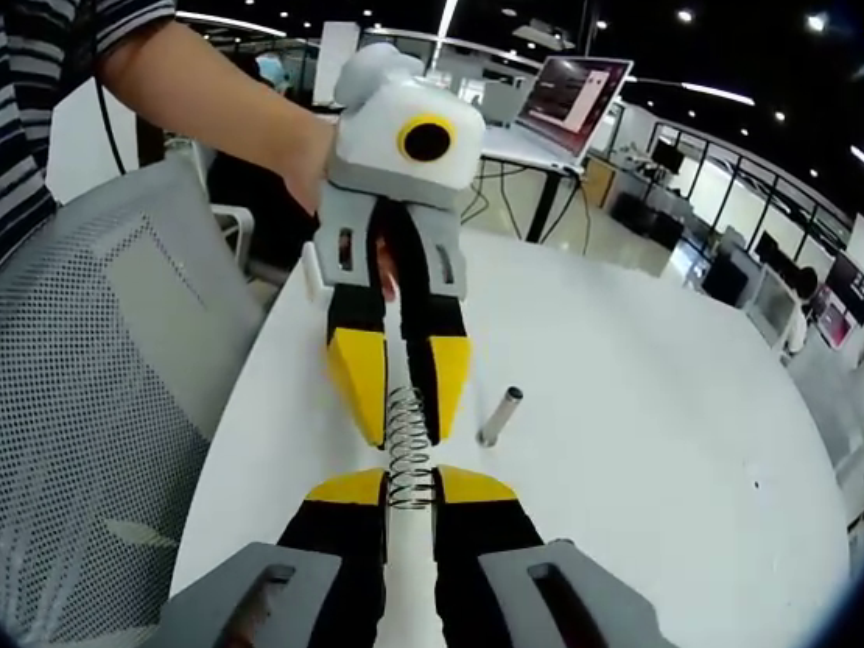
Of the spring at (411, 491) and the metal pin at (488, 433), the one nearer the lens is the spring.
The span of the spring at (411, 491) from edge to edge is 0.016 meters.
